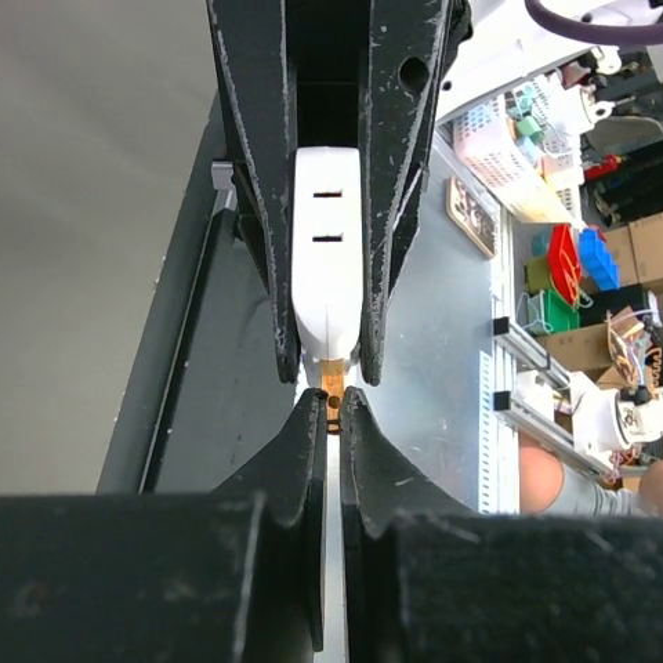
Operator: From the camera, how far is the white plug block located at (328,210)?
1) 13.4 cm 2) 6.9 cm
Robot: 1) 13.4 cm
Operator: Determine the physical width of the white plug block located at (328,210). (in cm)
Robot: 1.7 cm
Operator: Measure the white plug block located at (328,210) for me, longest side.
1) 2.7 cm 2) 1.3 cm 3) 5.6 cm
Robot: 3) 5.6 cm
